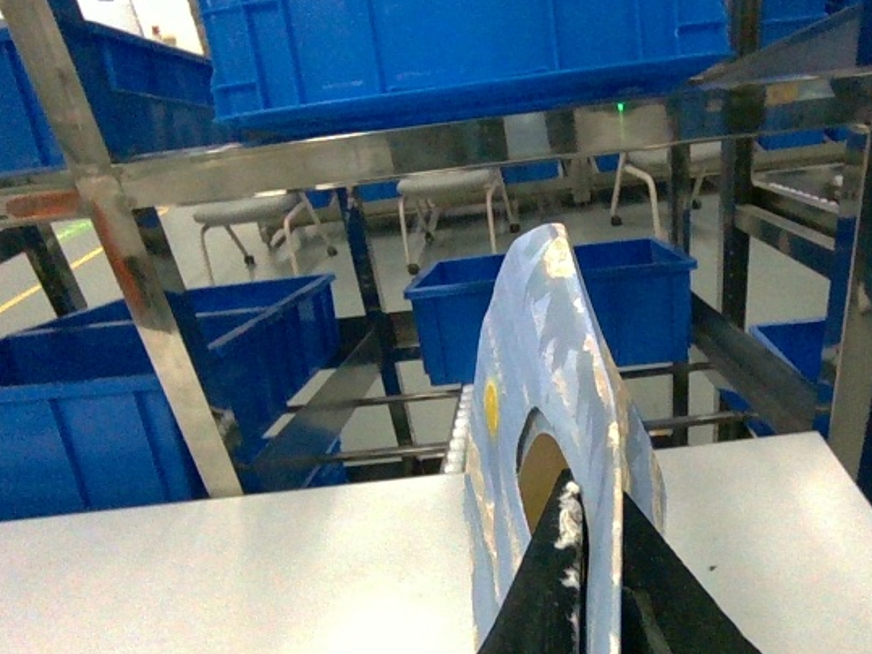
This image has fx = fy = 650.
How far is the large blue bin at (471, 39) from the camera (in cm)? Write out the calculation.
Actual size ≈ 40.5 cm
Opposite edges: (209, 39), (727, 39)
Size in pixels = 727 - 209 = 518 px
Depth = focal length × actual size / size in pixels = 650 × 40.5 / 518 = 50.8 cm
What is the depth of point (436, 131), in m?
0.52
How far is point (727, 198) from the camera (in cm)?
123.5
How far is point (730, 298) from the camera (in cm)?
133.5
